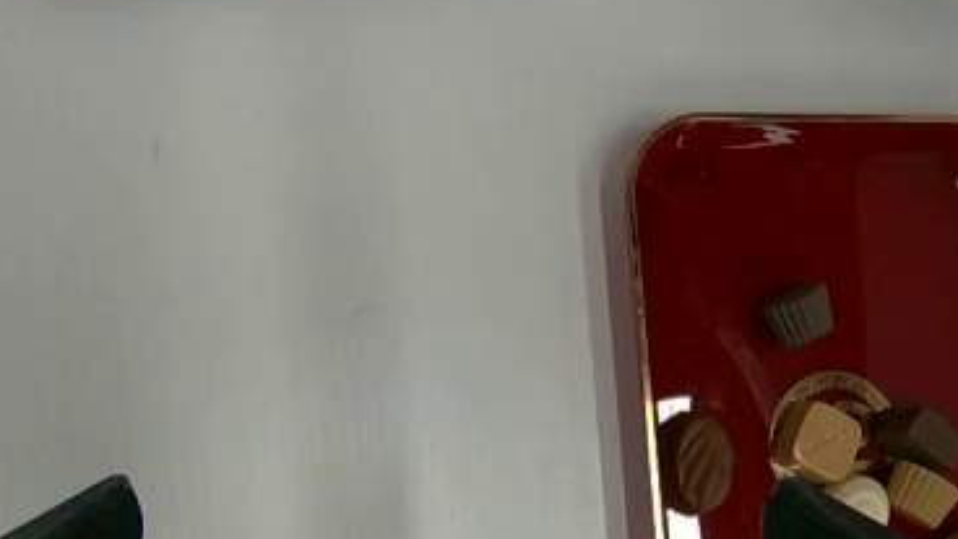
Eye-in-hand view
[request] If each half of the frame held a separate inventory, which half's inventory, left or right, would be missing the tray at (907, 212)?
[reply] left
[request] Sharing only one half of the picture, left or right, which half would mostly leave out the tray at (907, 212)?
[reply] left
